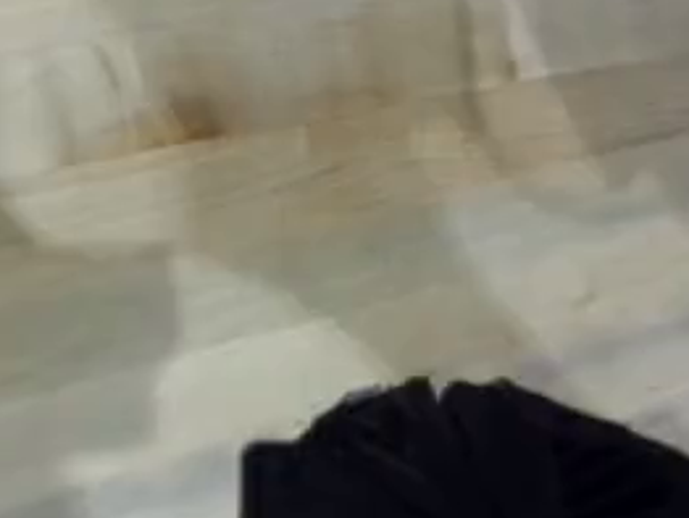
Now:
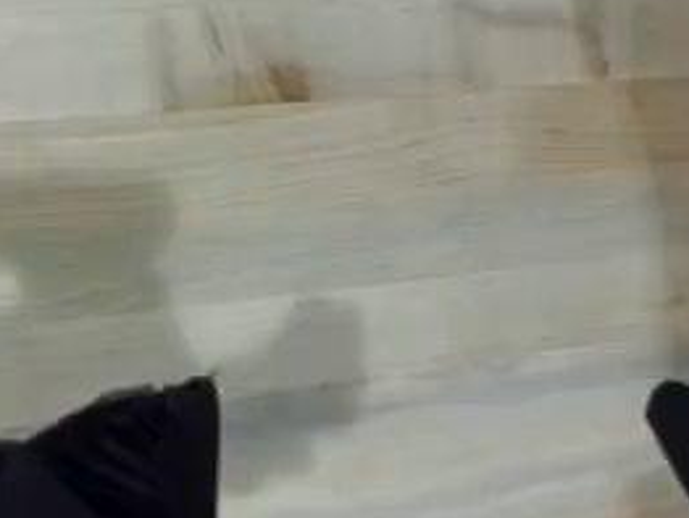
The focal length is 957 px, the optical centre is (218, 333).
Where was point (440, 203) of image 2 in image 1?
[360, 229]
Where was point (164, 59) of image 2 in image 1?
[56, 106]
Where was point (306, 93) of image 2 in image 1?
[216, 128]
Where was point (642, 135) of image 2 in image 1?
[551, 134]
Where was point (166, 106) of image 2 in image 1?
[65, 160]
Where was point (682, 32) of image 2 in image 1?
[584, 23]
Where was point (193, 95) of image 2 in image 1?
[93, 145]
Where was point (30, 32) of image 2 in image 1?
out of view
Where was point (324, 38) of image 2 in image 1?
[230, 65]
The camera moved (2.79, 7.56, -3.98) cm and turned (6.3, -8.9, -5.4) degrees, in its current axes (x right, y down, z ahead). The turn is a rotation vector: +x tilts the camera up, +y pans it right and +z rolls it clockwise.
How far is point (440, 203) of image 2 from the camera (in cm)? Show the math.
Same point in image 1: (360, 229)
Lens distortion: small
Corrected for the turn = (360, 229) rotated by (-6.3, 8.9, 5.4) degrees = (520, 354)
Disparity in y = 354 - 203 = 151 px
Pixels from centre = 354 - 333 = 21 px
Depth = (focal length × move down - pixels from centre × move ahead) / disparity = (957 × 7.56 - 21 × (-3.98)) / 151 = (7234.92 - (-83.58)) / 151 = 7318.5 / 151 = 48.5 cm
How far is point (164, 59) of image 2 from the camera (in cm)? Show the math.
Same point in image 1: (56, 106)
Lens distortion: small
Corrected for the turn = (56, 106) rotated by (-6.3, 8.9, 5.4) degrees = (224, 210)
Disparity in y = 210 - 59 = 151 px
Pixels from centre = 210 - 333 = -123 px
Depth = (focal length × move down - pixels from centre × move ahead) / disparity = (957 × 7.56 - (-123) × (-3.98)) / 151 = (7234.92 - 489.54) / 151 = 6745.38 / 151 = 44.7 cm
